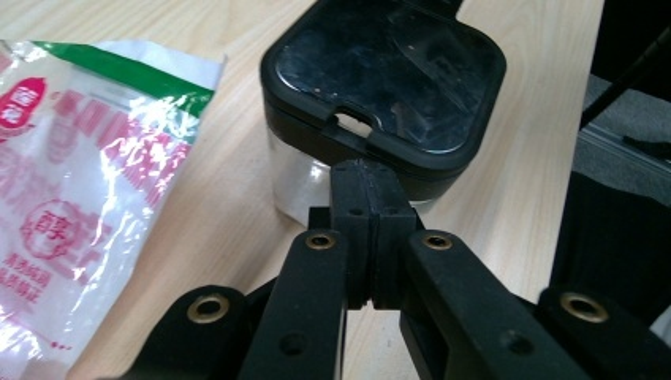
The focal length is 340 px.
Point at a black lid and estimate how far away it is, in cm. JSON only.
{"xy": [375, 59], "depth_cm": 11.1}
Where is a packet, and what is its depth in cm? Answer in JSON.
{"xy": [102, 114], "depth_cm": 12.3}
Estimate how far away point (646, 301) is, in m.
0.262
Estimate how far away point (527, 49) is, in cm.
27.1
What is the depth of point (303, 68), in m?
0.105
